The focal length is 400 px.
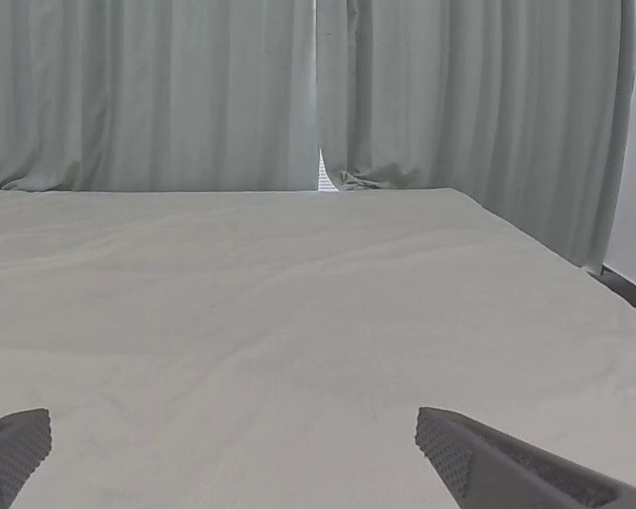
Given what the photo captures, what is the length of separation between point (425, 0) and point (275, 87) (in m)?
0.614

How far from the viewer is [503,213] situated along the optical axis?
1.573 m

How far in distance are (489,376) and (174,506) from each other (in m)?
0.434

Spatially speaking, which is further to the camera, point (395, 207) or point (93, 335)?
point (395, 207)

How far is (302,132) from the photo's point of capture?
1.396 meters

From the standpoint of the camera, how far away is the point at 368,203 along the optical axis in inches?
52.48

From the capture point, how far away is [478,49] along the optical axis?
1.344 meters

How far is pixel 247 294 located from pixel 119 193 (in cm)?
87.2

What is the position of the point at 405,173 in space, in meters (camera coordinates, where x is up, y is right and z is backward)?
(0.295, 0.334, -1.494)

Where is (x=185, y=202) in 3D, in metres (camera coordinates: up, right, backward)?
(0.168, -0.432, -1.255)

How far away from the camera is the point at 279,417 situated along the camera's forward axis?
460 millimetres

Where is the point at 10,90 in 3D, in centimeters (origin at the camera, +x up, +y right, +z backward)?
(61.7, -115.3, -115.0)

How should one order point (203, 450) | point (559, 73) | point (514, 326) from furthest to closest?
point (559, 73) → point (514, 326) → point (203, 450)

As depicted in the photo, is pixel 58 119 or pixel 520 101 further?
pixel 520 101

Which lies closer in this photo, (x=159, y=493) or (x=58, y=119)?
(x=159, y=493)

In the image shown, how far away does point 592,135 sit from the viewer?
4.882 ft

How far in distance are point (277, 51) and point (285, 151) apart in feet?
1.172

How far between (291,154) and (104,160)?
0.712 meters

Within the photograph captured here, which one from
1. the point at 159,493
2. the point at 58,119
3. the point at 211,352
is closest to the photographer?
the point at 159,493

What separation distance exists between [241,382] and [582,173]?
1.653m

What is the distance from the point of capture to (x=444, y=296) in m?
0.769

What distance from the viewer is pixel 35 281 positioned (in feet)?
2.256

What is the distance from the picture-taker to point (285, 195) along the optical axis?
1.374m
